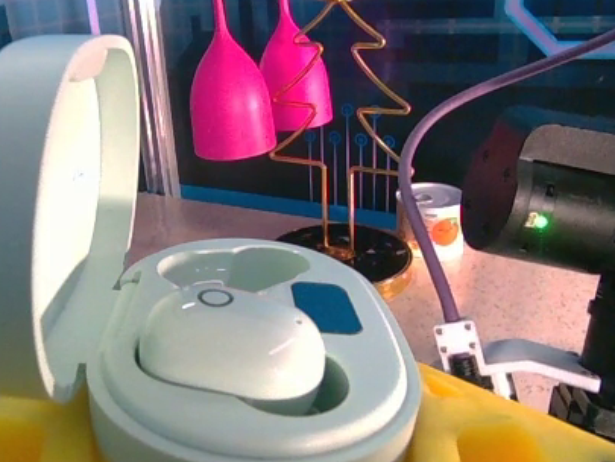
What's the as-the-crow-flies distance from the spot at pixel (532, 102) to the open pale charging case at (260, 401) (mm)? Return JSON. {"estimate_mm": 683}
Estimate the distance from the camera to the spot at pixel (539, 315). Measure in mm. Return JSON. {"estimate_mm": 563}
How far does the open pale charging case at (260, 401) lie from the point of view of this shot (mm)? Return JSON. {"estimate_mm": 61}
What's the camera's distance to the spot at pixel (67, 158) (mm)? Return JSON. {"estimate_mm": 78}
Who is nearer to the camera, the spot at pixel (192, 44) or the spot at pixel (97, 125)? Return JSON. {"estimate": "spot at pixel (97, 125)"}
I want to know how far the spot at pixel (97, 125) is from the spot at pixel (67, 158). Measure in mm. Return JSON. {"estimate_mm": 13}
